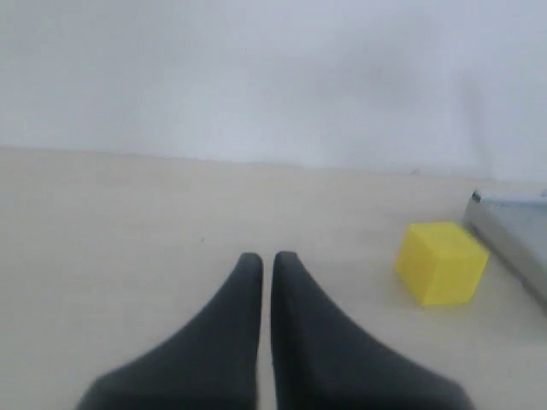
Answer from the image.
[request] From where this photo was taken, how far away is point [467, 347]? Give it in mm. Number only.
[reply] 403
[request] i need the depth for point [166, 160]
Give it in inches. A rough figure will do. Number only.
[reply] 28
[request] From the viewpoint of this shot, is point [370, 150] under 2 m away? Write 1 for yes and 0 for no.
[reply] 1
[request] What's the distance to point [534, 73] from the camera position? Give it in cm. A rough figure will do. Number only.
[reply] 69
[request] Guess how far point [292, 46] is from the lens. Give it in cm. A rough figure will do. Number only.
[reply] 65
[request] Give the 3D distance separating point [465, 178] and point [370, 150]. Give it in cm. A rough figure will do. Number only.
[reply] 19
